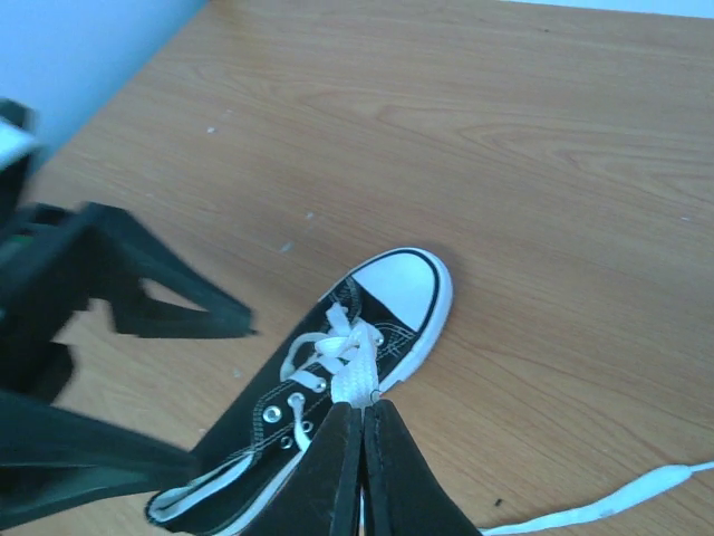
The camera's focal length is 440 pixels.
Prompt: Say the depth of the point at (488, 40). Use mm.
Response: 473

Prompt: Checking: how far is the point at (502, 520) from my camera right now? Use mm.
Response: 265

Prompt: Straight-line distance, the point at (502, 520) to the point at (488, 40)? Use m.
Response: 0.456

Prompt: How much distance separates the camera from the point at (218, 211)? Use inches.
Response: 18.0

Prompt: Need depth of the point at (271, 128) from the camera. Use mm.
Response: 499

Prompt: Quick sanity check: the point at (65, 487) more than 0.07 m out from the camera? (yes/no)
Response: yes

